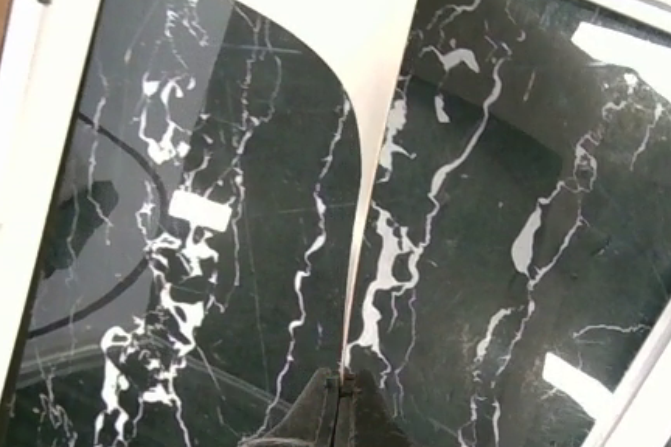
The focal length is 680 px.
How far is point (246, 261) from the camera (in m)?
0.323
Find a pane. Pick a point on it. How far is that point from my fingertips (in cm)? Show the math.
Where the fingertips would meet: pixel (341, 383), depth ≈ 14.9 cm
Pane: pixel (575, 124), depth ≈ 25.5 cm
Ahead = object depth - fingertip depth = 25.5 - 14.9 = 10.6 cm
Right of the fingertips ≈ 8.3 cm
Down from the fingertips ≈ -8.5 cm
Distance = √(ahead² + right² + down²) = √(10.6² + 8.3² + (-8.5)²) = 15.9 cm
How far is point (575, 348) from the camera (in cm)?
27.2
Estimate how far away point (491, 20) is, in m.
0.259
